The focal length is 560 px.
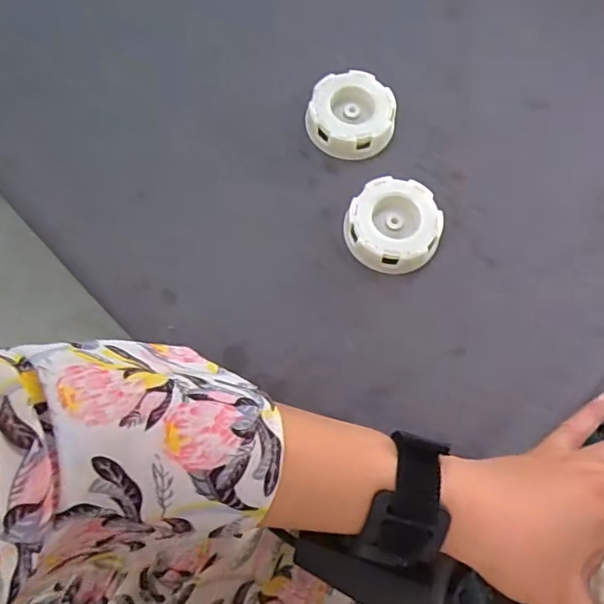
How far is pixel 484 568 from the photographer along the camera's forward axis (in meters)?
0.260

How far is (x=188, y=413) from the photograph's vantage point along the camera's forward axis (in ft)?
0.837

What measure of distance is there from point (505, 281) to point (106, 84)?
1.182 ft

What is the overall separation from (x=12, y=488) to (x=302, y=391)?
6.94 inches

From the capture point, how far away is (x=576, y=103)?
447 mm

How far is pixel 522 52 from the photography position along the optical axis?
45.8cm

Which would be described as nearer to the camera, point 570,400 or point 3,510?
point 3,510

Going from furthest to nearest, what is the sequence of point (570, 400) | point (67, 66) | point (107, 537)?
point (67, 66), point (570, 400), point (107, 537)

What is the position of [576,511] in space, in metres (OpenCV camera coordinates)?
(0.128, 0.097, 0.261)

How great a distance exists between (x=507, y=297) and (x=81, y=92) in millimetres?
371

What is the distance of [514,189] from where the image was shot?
1.350 feet

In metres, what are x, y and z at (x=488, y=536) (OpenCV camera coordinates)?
(0.087, 0.109, 0.261)

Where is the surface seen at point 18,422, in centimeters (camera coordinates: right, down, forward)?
(-11.2, 4.8, 22.3)

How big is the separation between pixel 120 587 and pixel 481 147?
0.442m

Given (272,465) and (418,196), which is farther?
(418,196)

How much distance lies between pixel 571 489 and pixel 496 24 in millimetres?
373

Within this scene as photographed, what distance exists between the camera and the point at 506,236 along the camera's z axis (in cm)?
39.6

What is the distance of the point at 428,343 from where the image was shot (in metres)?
0.373

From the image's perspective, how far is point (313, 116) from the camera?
0.418m

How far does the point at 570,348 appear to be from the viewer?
0.372 meters

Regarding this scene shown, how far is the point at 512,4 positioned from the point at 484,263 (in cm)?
23.9

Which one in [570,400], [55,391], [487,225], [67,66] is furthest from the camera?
[67,66]

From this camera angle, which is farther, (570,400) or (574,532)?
(570,400)
